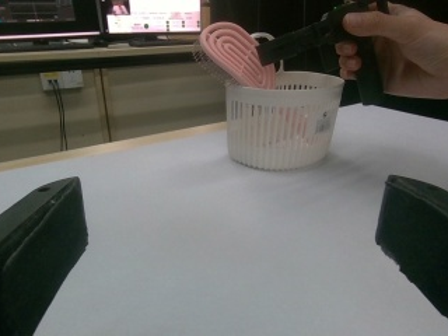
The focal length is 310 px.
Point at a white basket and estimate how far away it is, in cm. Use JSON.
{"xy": [282, 119], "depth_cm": 34.9}
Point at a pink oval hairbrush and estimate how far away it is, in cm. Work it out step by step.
Position in the image: (226, 51)
Opposite edges: (201, 33), (275, 83)
Span in pixels = √((275 - 201)² + (83 - 33)²) = 89 px
Actual span ≈ 11.2 cm
Distance = focal length × actual span / span in pixels = 310 × 11.2 / 89 = 39.0 cm
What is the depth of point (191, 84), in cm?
162.4
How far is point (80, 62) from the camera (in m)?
1.302
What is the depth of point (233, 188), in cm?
34.5
